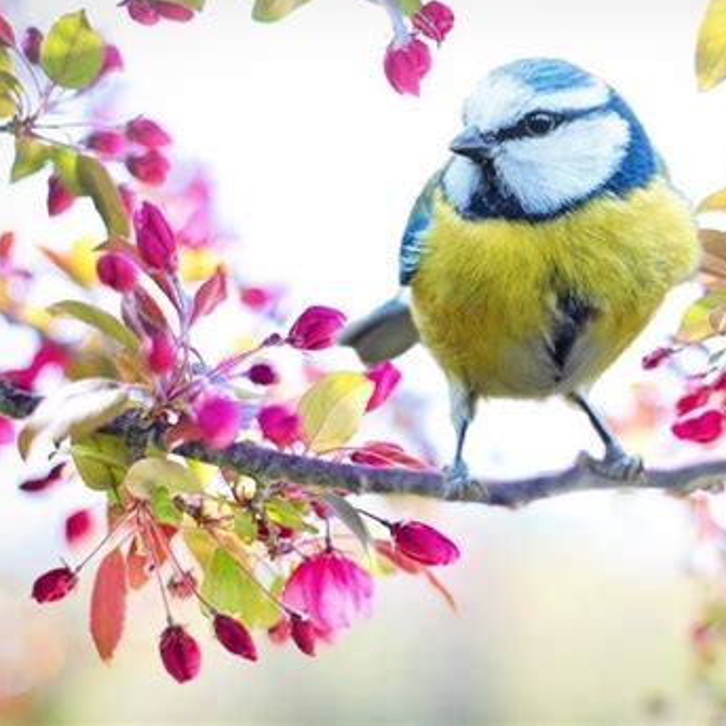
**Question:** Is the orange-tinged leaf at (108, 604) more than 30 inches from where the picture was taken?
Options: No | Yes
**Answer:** No

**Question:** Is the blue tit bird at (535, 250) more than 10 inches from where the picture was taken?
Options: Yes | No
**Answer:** Yes

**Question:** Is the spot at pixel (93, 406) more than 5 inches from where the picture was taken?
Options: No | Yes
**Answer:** Yes

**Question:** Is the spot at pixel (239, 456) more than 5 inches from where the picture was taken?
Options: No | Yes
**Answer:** Yes

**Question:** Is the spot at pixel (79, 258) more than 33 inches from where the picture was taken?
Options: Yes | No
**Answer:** No

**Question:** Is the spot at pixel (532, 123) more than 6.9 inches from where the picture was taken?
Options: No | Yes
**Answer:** Yes

